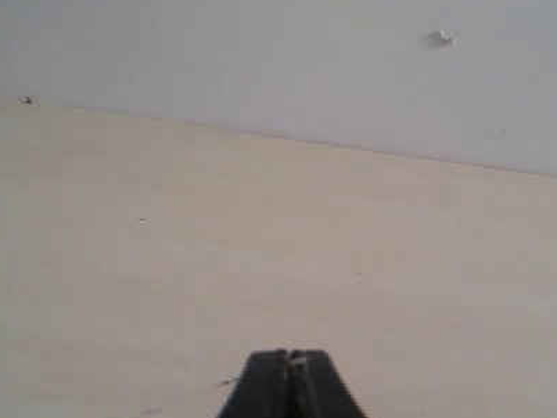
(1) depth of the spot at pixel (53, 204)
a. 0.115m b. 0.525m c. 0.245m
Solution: b
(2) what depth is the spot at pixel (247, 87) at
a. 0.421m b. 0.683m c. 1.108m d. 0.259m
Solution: b
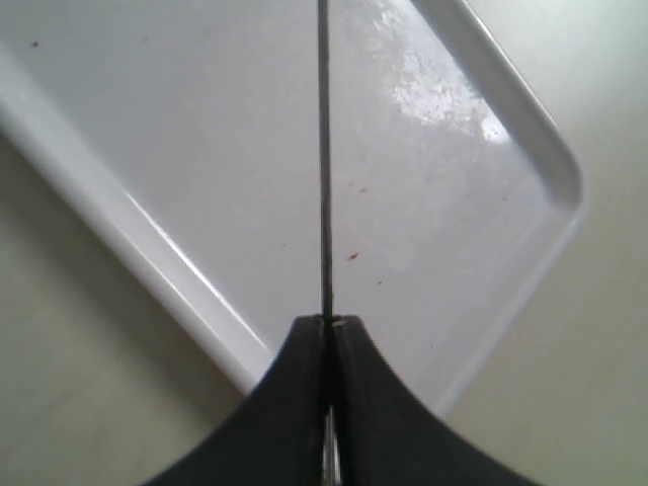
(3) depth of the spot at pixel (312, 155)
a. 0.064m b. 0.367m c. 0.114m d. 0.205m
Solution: d
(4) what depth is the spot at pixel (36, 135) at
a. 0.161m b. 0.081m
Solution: a
